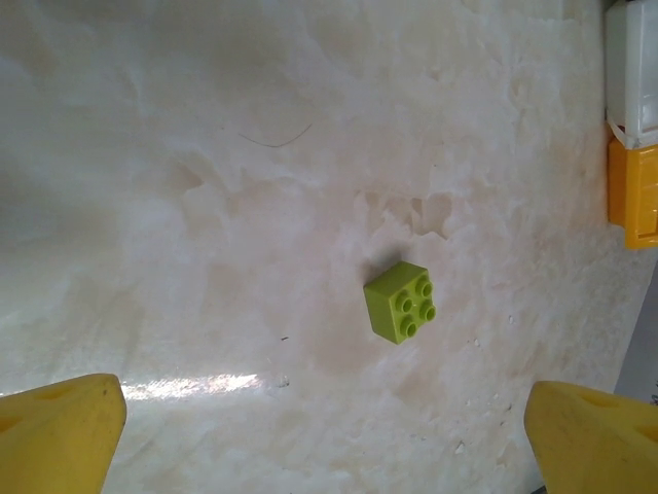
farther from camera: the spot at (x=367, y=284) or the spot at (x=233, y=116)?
spot at (x=367, y=284)
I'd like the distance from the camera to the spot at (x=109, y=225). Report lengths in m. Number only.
0.135
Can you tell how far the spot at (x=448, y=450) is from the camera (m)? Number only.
0.326
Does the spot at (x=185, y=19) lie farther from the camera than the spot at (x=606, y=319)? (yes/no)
no
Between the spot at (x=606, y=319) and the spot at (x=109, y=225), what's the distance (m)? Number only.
0.590
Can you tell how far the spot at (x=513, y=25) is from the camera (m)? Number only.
0.250
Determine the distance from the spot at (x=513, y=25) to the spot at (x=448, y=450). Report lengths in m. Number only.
0.313
